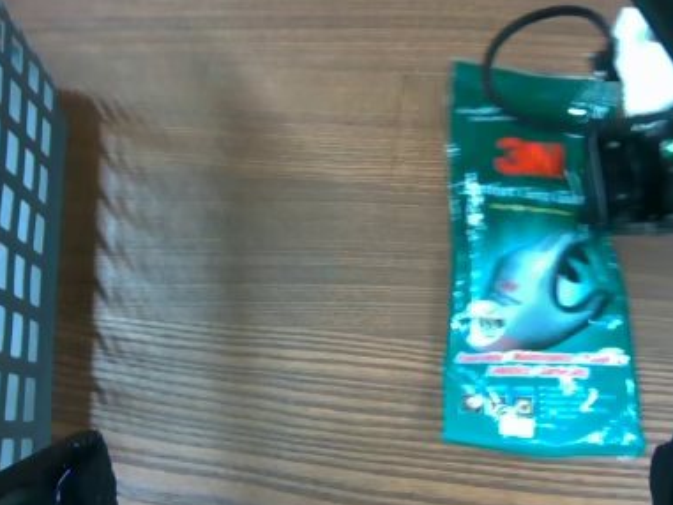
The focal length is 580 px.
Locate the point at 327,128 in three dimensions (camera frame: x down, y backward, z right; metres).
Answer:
(-0.101, -0.472, -0.006)

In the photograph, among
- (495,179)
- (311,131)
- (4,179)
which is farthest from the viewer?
(311,131)

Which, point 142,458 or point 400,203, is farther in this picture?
point 400,203

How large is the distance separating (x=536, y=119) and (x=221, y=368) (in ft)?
1.01

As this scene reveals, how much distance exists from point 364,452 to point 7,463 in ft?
0.70

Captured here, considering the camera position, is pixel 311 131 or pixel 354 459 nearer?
pixel 354 459

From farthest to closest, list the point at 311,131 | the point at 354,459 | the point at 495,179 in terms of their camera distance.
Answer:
the point at 311,131, the point at 495,179, the point at 354,459

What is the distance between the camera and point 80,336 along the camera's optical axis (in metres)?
0.43

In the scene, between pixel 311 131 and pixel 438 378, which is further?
pixel 311 131

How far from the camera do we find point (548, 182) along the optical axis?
1.395 ft

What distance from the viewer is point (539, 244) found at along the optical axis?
0.41 meters

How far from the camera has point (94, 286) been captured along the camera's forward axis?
0.45 m

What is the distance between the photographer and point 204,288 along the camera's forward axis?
1.435 feet

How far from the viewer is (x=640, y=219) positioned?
32.3cm

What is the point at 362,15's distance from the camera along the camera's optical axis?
504mm

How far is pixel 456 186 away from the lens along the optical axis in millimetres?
436

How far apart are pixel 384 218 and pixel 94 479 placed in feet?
1.19

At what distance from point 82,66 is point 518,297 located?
16.03 inches

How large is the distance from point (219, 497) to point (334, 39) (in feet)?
1.22

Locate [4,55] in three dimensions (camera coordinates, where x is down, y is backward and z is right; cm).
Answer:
(-12.1, -37.3, -20.3)

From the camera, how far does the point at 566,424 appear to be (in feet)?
1.23

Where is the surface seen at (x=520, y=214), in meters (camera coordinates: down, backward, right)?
(-0.028, -0.419, 0.138)

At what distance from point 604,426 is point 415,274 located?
0.17 meters
